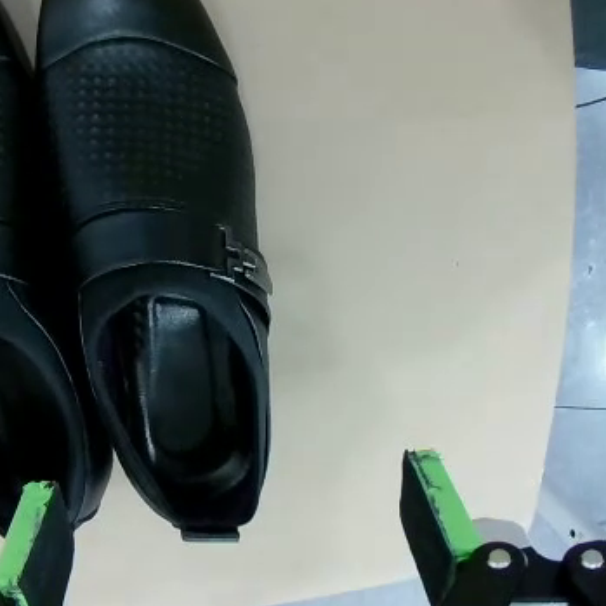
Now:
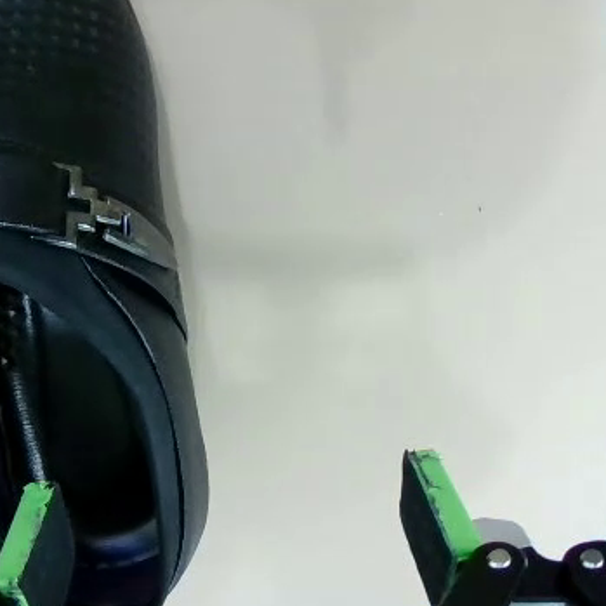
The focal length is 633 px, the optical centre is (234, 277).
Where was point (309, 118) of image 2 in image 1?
[350, 192]
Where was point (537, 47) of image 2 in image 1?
[512, 152]
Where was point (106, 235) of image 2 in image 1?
[247, 273]
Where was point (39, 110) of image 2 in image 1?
[200, 184]
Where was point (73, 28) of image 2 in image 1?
[217, 124]
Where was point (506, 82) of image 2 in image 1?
[487, 175]
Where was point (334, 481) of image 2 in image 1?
[336, 452]
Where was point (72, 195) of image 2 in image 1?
[228, 247]
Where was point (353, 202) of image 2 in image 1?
[372, 252]
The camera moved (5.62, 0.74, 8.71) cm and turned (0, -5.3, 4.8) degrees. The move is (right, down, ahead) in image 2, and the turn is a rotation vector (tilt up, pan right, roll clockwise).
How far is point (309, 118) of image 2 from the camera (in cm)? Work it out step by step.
Match in image 1: (350, 192)
Lens distortion: small
With the camera's turn undone = (350, 192) rotated by (0, 5.3, -4.8) degrees = (404, 178)
Disparity in x = 404 - 309 = 95 px
Pixels from centre = 404 - 234 = 170 px
Depth = (focal length * move right - pixels from centre * move ahead) / disparity = (633 * 5.62 - 170 * 8.71) / 95 = (3557.46 - 1480.7) / 95 = 2076.76 / 95 = 21.9 cm
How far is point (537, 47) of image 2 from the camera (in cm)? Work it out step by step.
Match in image 1: (512, 152)
Lens distortion: too large to triangulate
Depth ~ 21.8 cm
